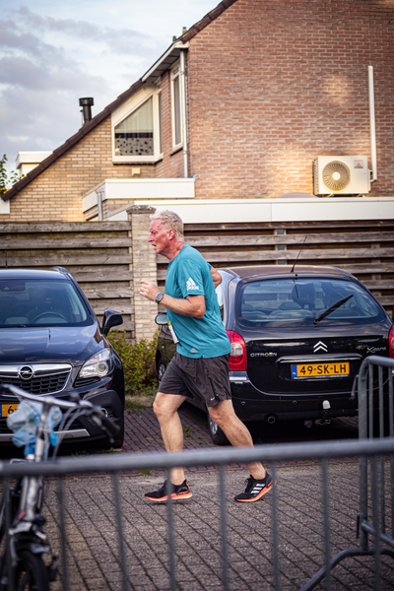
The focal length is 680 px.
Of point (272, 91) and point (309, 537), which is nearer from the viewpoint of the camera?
point (309, 537)

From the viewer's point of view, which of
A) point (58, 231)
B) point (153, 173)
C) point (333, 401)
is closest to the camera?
point (333, 401)

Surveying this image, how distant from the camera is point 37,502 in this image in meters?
2.84

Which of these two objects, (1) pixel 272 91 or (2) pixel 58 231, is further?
(1) pixel 272 91

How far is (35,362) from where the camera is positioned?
5988mm

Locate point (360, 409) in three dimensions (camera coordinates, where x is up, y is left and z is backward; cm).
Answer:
(-63, -91, -376)

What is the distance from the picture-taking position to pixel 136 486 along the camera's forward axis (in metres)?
5.57

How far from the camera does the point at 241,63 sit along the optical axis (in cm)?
1530

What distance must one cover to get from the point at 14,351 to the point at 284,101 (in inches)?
449

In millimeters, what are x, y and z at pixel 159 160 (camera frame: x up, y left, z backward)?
(3747, 1049, -18688)

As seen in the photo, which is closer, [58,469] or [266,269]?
[58,469]

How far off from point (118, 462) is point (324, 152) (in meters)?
14.8

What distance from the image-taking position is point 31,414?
2.84m

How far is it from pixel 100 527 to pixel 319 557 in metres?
1.46

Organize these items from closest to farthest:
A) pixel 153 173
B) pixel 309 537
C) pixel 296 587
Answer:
pixel 296 587 < pixel 309 537 < pixel 153 173

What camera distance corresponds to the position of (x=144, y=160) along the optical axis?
1936 cm

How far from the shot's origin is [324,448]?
216 cm

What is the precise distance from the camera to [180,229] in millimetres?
5098

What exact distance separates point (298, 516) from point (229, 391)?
100 centimetres

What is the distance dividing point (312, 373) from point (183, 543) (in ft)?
7.94

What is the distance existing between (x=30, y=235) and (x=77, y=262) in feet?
2.63

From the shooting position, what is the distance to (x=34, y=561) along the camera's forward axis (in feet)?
8.58

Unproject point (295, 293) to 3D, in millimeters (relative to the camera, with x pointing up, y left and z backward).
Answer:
(24, -984, -6715)
